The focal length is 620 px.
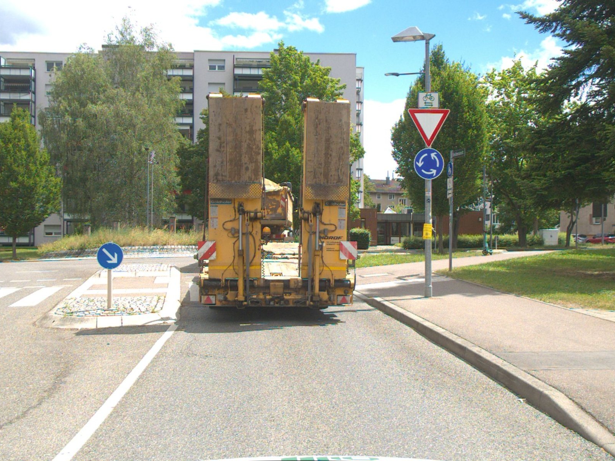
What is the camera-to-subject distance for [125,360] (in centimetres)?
718

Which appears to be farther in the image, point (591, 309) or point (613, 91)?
point (613, 91)

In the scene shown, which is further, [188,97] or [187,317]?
[188,97]

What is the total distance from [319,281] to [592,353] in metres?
4.07

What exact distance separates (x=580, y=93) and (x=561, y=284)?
6.12 metres

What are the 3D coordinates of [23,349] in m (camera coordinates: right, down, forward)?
(-3.58, 1.43, 7.77)

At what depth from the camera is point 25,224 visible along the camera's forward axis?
45150 millimetres

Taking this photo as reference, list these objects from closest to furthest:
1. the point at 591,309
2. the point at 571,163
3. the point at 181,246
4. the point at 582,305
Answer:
the point at 591,309 < the point at 582,305 < the point at 571,163 < the point at 181,246

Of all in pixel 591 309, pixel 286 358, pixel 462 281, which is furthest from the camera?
pixel 462 281

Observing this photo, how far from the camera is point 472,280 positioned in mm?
15167

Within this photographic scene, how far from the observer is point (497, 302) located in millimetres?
11542

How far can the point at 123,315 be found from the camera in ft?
31.8

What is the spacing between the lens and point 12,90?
253 feet

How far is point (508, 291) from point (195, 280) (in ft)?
28.4

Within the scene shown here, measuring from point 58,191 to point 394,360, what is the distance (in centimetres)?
4430

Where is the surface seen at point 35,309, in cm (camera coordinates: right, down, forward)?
(-516, 142, 1168)

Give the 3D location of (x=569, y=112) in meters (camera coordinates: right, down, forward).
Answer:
(7.59, -3.27, 18.10)

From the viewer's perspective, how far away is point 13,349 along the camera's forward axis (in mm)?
7824

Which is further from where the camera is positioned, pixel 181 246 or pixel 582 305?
pixel 181 246

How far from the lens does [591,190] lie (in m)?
16.3

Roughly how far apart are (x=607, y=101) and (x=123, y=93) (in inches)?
1795

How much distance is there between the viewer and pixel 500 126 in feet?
174

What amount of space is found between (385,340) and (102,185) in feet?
159
